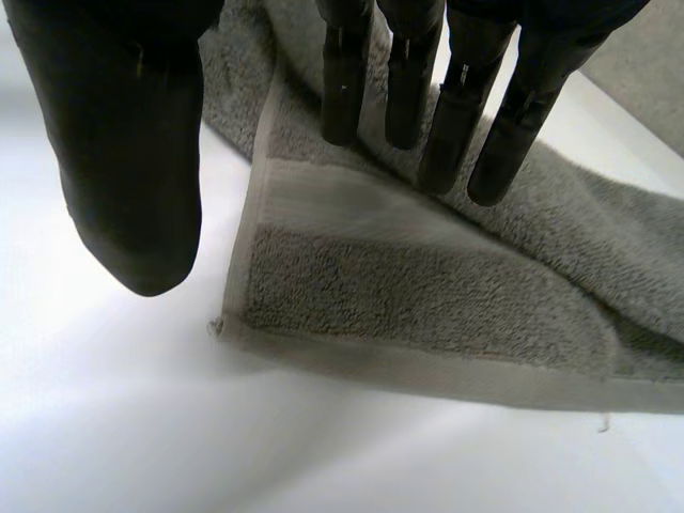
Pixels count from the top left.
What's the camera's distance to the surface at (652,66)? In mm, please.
It's about 633 mm away.

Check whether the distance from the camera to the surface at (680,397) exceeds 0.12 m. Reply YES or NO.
YES

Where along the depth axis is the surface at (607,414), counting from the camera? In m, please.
The surface at (607,414) sits about 0.215 m away.

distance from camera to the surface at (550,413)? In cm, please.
20.8 cm.

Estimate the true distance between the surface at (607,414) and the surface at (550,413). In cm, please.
About 3.3 cm, straight-line.

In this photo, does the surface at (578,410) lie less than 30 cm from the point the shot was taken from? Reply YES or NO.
YES

